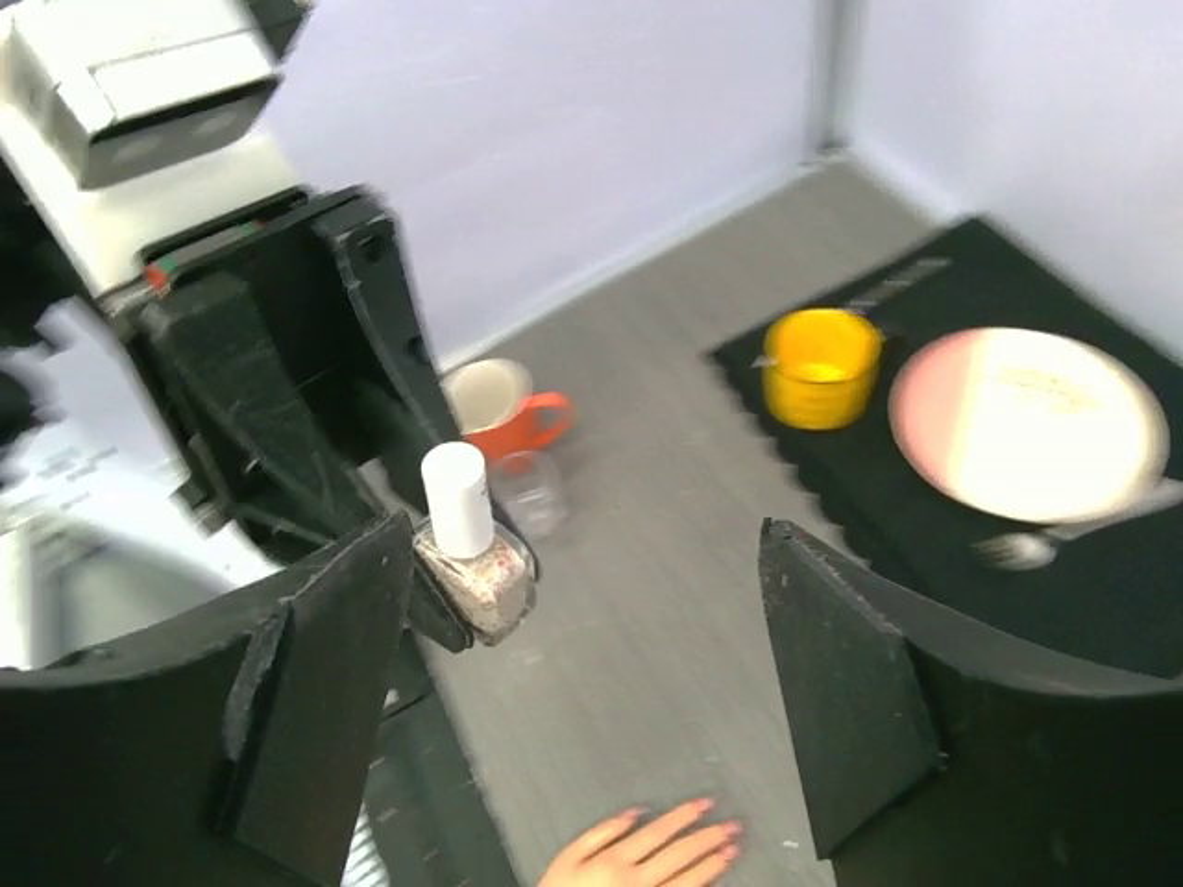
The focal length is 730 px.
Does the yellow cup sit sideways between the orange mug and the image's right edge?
yes
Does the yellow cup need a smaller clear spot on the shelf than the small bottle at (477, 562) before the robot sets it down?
no
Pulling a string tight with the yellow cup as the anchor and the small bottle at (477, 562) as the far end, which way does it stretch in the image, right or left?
left
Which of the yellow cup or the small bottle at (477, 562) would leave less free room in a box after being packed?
the yellow cup
